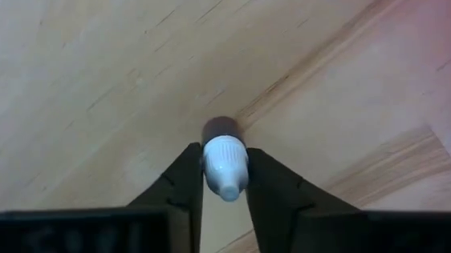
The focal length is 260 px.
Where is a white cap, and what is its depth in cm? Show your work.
Location: (226, 158)
Endpoints: (225, 135), (225, 200)
Size in the image = 200 − 135 = 65 px
Physical size ≈ 2.4 cm
Depth = focal length × physical size / size in the image = 260 × 2.4 / 65 = 9.6 cm
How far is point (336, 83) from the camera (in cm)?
11.3
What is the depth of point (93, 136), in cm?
12.2
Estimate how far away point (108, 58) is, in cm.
11.2
